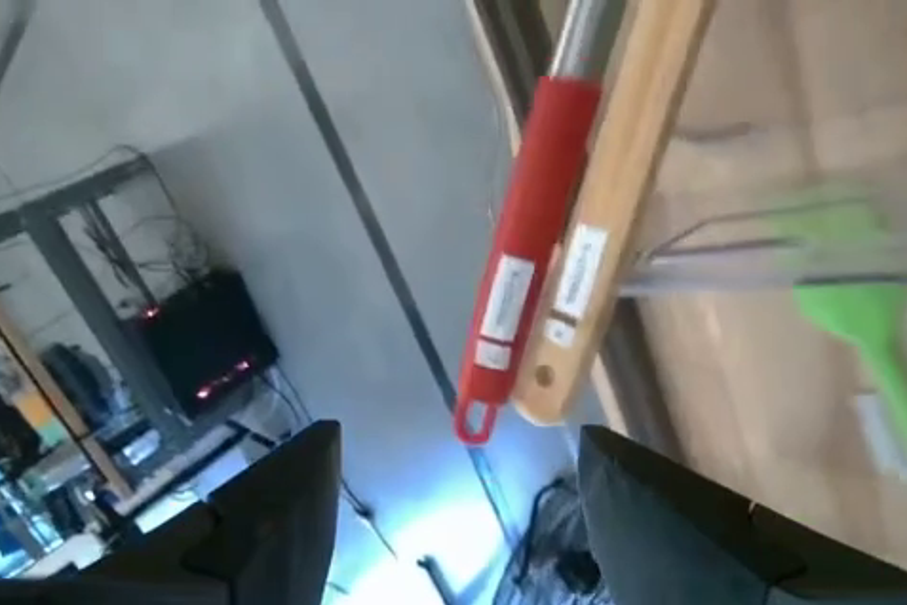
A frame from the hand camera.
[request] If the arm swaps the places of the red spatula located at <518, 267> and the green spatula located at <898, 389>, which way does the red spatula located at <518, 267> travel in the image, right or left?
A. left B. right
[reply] B.
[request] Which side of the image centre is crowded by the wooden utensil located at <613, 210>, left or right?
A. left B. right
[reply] B.
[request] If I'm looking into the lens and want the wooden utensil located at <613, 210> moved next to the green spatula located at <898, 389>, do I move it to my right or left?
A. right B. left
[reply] B.
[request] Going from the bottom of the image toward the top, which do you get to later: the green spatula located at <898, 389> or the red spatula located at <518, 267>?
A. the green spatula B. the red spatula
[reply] B.
